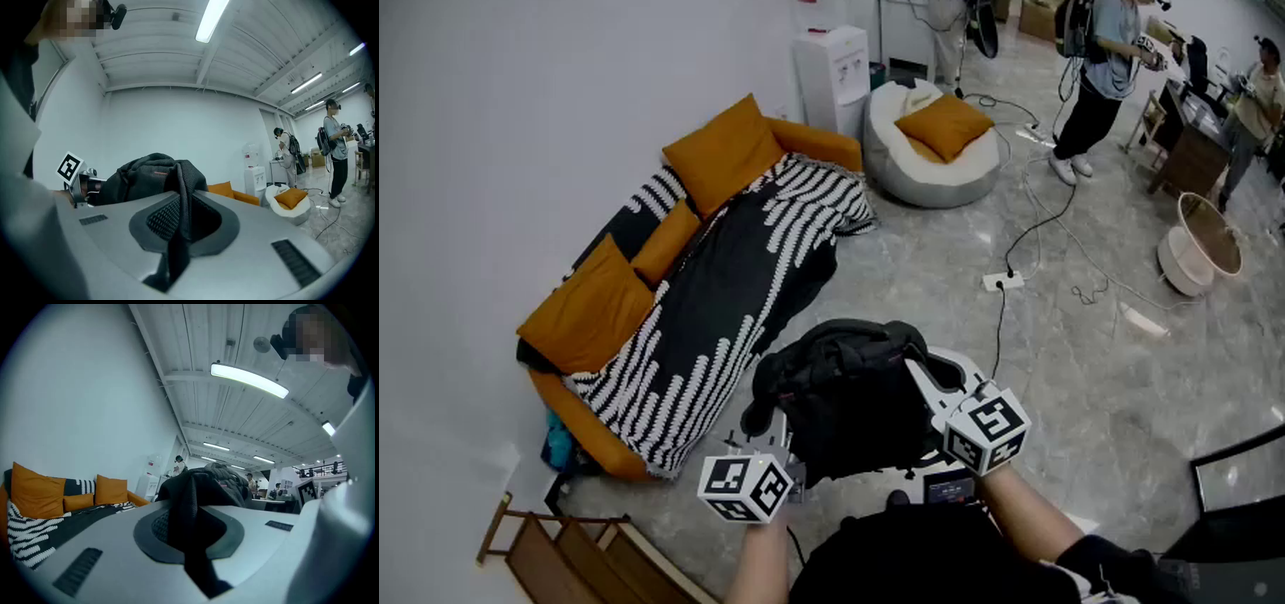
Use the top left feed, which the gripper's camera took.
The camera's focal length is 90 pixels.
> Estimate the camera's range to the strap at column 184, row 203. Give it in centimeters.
Its depth is about 9.1 cm.
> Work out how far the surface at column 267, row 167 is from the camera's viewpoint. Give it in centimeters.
That's 190.2 cm.
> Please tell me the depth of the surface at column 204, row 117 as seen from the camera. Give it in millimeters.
The camera is 1748 mm from the surface at column 204, row 117.
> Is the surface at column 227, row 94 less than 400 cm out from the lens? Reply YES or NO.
YES.
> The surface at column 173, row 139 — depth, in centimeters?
I'd say 152.2 cm.
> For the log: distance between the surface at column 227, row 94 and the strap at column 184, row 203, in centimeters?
approx 274.1 cm
